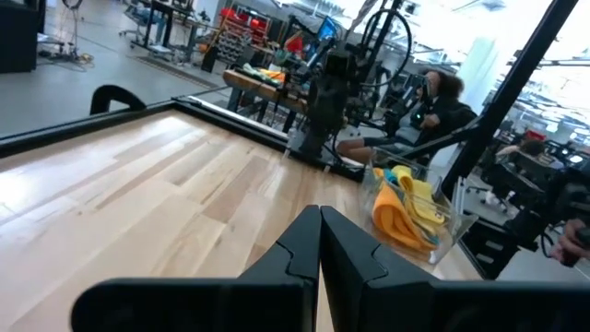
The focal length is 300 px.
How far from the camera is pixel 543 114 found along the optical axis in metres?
3.964

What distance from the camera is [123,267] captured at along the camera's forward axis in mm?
286

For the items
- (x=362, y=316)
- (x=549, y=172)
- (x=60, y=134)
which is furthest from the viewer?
(x=549, y=172)

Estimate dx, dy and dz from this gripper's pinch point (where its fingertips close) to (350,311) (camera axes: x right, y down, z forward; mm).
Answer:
(2, 14, -41)

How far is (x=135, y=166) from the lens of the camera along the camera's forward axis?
458mm

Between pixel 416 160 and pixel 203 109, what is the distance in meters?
0.570

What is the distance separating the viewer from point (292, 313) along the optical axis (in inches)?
1.36

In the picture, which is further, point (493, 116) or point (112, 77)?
point (112, 77)

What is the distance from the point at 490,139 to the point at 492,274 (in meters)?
0.371

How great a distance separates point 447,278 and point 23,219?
58.2 centimetres

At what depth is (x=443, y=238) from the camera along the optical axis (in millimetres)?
526

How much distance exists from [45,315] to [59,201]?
0.497ft

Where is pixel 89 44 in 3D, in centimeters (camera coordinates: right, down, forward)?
(-327.4, -196.0, 467.1)

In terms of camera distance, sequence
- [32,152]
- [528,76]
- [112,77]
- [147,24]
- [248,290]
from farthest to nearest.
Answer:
[147,24] → [112,77] → [528,76] → [32,152] → [248,290]

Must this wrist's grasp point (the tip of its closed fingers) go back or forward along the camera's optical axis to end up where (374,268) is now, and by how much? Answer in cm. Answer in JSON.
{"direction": "back", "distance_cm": 4.8}

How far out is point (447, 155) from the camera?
0.763 meters

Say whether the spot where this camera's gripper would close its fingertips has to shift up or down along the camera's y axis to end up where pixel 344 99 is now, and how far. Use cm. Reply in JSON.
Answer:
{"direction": "up", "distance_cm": 16.8}

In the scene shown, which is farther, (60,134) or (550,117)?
(550,117)

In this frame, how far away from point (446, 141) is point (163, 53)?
18.384 ft

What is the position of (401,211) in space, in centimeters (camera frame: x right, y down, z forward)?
(18.0, 7.4, 51.3)

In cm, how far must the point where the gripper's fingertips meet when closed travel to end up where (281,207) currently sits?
40.5

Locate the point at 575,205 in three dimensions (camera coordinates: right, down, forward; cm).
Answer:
(64.2, 8.4, 68.0)

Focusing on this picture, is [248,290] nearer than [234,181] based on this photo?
Yes

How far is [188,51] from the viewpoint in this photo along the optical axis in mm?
5217

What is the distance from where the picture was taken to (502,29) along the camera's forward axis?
4.266 m

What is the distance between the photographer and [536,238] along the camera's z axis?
30.24 inches

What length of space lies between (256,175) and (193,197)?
0.169 meters
